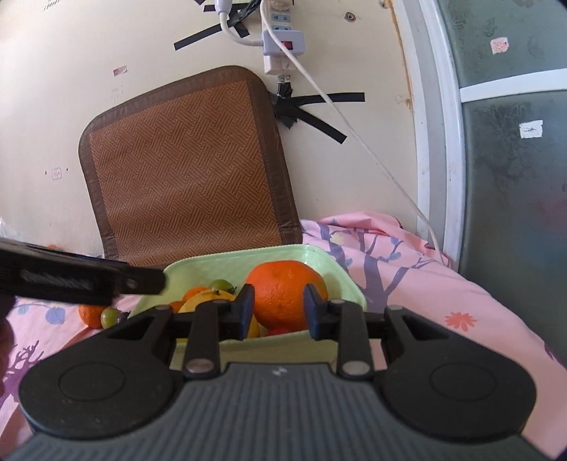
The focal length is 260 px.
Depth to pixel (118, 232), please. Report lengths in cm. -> 44.8 cm
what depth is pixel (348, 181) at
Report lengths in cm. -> 45.8 cm
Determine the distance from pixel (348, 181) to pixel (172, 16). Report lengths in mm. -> 477 mm
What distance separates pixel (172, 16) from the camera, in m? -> 0.361 m
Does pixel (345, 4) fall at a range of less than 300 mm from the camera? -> Nope
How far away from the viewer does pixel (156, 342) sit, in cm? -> 6.5 cm
